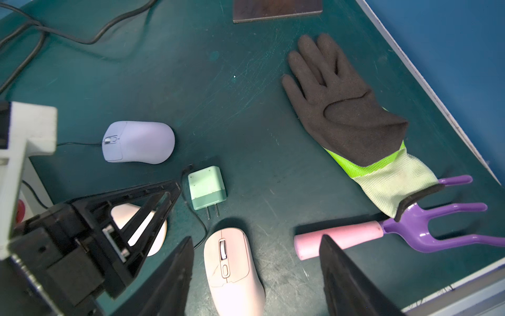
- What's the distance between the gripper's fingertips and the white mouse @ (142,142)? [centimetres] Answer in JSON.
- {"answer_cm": 23.1}
